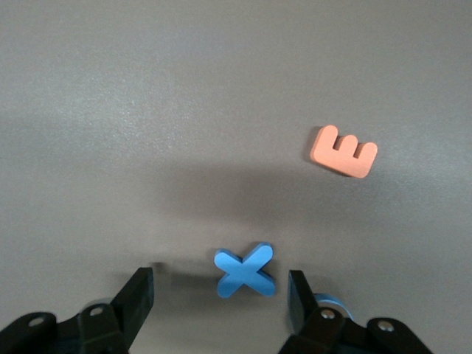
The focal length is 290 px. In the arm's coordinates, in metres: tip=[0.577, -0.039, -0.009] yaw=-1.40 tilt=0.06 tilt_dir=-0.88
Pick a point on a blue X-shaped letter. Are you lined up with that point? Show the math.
Blue X-shaped letter: pixel (243, 271)
Spot straight below the gripper: (220, 288)
Error right in the image: about 0.013 m
Error up in the image: about 0.012 m
Image right, in the arm's axes = (cos(yaw), sin(yaw)) = (cos(-1.40), sin(-1.40)) = (0.170, -0.985)
Image up, in the arm's axes = (-sin(yaw), cos(yaw)) = (0.985, 0.170)
Move = error right * image right + error up * image up = 0.013 * (0.170, -0.985) + 0.012 * (0.985, 0.170) = (0.014, -0.011) m
Target = tip + move = (0.577, -0.039) + (0.014, -0.011) = (0.591, -0.050) m
Distance to move = sqrt(0.014^2 + (-0.011)^2) = 0.018 m
Lined up (within 0.02 m)? 0.018 < 0.02, so yes
